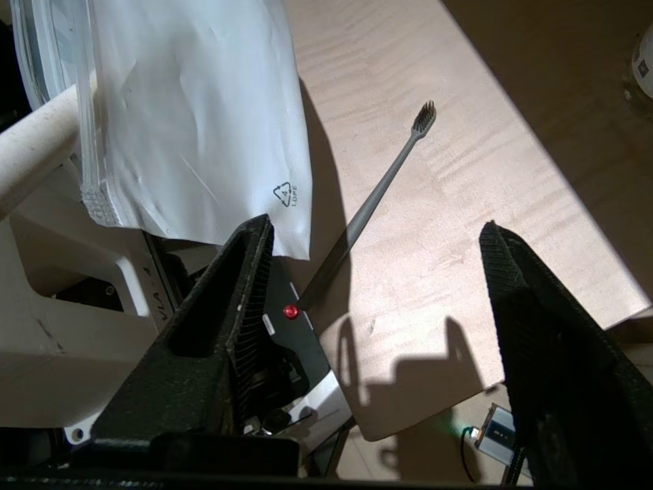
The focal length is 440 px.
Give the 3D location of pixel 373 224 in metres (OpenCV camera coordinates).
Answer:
(0.035, -0.015, 0.325)

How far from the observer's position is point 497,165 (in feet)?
1.041

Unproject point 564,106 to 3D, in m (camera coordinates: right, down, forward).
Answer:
(0.176, -0.102, 0.318)

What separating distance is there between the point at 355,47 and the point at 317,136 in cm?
8.3

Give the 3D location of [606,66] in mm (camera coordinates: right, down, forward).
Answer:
(209, -133, 320)

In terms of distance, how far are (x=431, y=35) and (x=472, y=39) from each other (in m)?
0.032

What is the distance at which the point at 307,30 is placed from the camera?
0.373 m

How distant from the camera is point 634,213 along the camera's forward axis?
0.961 ft

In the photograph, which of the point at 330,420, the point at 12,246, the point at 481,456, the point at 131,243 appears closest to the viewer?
the point at 12,246

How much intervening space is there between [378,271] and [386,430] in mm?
108

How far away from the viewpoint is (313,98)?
1.173ft

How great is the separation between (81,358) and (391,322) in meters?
0.206

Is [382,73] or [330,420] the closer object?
[382,73]

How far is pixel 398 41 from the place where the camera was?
35.5 centimetres

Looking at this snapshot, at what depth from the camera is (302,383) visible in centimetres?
84.0

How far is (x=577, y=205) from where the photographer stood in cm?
30.1

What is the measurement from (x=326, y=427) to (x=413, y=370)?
0.559 meters

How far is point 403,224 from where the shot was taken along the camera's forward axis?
1.051ft

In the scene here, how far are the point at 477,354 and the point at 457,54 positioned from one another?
229 millimetres

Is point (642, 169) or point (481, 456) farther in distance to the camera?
point (481, 456)

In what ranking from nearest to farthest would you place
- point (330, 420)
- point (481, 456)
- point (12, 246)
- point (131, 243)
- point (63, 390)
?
point (12, 246)
point (63, 390)
point (131, 243)
point (330, 420)
point (481, 456)

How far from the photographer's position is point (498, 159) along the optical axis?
31.8 centimetres
